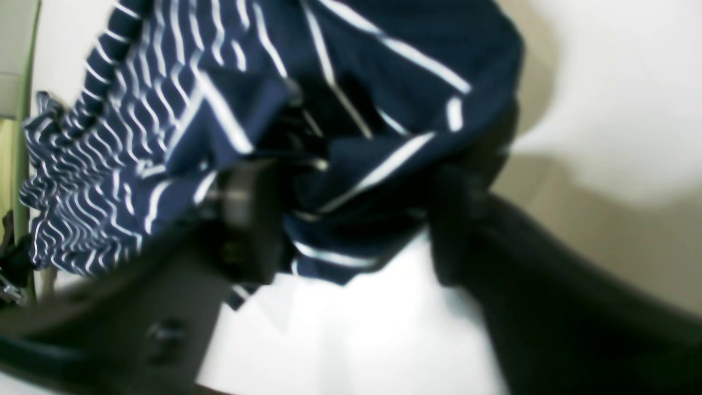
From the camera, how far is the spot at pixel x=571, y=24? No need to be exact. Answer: 10 cm
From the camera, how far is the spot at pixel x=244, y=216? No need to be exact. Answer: 8 cm
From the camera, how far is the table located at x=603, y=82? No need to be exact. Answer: 10 cm
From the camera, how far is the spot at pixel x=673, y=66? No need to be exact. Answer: 9 cm
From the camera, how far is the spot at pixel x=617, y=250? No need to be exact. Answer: 9 cm
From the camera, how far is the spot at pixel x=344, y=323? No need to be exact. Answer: 15 cm
